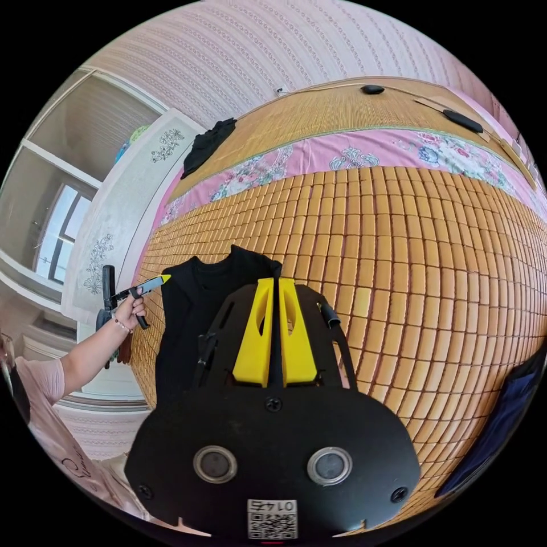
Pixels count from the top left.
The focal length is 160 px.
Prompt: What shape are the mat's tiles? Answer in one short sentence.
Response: The tiles are rectangular.

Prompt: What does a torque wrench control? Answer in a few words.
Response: How tightly a fastener is turned

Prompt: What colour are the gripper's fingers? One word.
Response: Yellow

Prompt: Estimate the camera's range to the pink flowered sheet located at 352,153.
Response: 260 mm

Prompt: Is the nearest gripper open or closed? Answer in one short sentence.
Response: The gripper is nearly closed, with only a narrow gap between its fingers.

